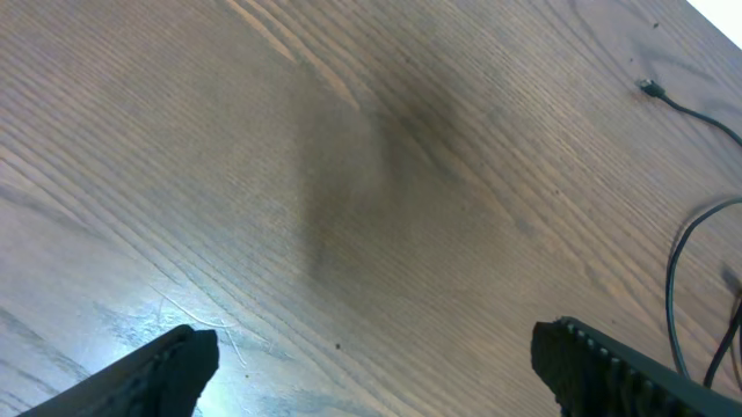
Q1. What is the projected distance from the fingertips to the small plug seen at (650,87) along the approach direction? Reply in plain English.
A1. The small plug seen at (650,87) lies ahead of the gripper tips, along the gripper axis, by 32.4 cm.

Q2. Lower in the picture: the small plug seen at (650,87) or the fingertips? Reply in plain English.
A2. The fingertips are lower in the picture.

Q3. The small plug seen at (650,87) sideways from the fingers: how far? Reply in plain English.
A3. In the left-right direction, the small plug seen at (650,87) is displaced from the claw by 28.0 cm right.

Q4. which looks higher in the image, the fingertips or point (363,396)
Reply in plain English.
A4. In the image, the fingertips appear higher than point (363,396).

